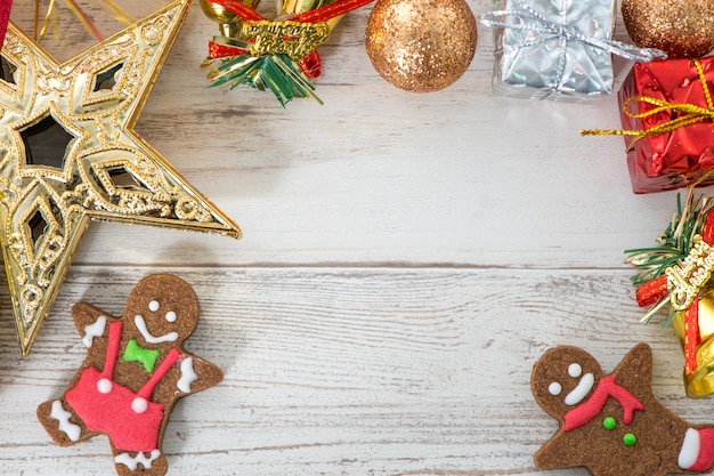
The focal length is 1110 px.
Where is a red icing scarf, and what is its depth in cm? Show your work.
Position in the image: (600, 402)
Endpoints: (564, 419), (631, 394)
Size in pixels = √((631 − 564)² + (419 − 394)²) = 72 px
Actual size ≈ 3.0 cm
Depth = focal length × actual size ÷ size in pixels = 1110 × 3.0 ÷ 72 = 46.2 cm
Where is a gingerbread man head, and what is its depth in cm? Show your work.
Position in the image: (161, 312)
Endpoints: (132, 336), (188, 285)
Size in pixels = √((188 − 132)² + (336 − 285)²) = 76 px
Actual size ≈ 3.1 cm
Depth = focal length × actual size ÷ size in pixels = 1110 × 3.1 ÷ 76 = 45.3 cm
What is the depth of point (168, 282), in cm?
45.8
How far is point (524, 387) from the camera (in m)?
0.47
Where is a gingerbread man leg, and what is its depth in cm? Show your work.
Position in the image: (62, 422)
Endpoints: (41, 404), (82, 440)
Size in pixels = √((82 − 41)² + (440 − 404)²) = 55 px
Actual size ≈ 2.2 cm
Depth = focal length × actual size ÷ size in pixels = 1110 × 2.2 ÷ 55 = 44.4 cm
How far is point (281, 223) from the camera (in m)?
0.47
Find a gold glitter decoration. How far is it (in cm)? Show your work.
Position in the image: (285, 38)
Endpoints: (245, 37), (329, 35)
Size in pixels = √((329 − 245)² + (37 − 35)²) = 84 px
Actual size ≈ 3.3 cm
Depth = focal length × actual size ÷ size in pixels = 1110 × 3.3 ÷ 84 = 43.6 cm
